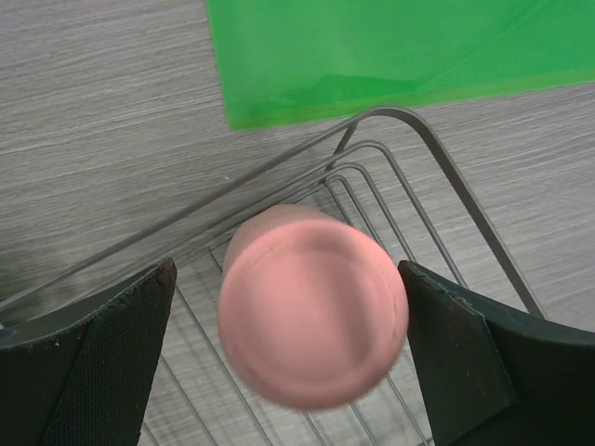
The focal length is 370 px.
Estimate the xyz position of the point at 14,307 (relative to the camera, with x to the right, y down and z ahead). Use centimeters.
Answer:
(-19.1, 5.5, 24.3)

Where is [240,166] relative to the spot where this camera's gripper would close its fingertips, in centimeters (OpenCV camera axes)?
(-3.8, -6.0, 11.1)

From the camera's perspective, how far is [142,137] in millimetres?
254

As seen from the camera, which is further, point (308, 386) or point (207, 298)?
point (207, 298)

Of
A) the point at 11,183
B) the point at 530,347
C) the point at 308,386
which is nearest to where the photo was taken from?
the point at 530,347

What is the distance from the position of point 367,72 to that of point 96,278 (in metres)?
0.243

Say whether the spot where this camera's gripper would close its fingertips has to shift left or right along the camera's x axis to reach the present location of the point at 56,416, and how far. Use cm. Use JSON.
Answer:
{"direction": "left", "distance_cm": 4.5}

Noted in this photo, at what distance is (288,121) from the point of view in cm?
26.4

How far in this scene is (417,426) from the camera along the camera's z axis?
0.266 metres

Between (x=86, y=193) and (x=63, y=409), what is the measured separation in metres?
0.209

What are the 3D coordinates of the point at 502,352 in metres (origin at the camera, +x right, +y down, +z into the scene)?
(0.044, 0.027, 0.078)

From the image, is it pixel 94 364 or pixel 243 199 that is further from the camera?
pixel 243 199

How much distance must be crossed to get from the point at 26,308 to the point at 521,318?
0.287 meters

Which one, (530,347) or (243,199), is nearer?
(530,347)

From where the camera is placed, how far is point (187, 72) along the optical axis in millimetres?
258

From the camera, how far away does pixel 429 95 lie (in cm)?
27.4

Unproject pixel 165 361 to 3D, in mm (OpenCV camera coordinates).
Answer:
(-92, 95, 251)

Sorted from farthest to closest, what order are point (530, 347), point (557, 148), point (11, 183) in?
1. point (557, 148)
2. point (11, 183)
3. point (530, 347)

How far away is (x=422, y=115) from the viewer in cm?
27.4

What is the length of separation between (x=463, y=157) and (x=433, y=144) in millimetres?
138

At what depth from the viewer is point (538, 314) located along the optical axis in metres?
0.163

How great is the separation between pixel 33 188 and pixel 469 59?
33.0cm

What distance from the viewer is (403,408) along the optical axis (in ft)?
0.878

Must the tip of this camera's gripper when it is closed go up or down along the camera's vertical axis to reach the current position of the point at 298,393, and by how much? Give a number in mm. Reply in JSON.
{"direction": "down", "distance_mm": 32}

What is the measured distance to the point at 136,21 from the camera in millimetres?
256

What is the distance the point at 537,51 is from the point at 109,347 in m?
0.347

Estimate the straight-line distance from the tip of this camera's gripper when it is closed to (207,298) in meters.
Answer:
0.127
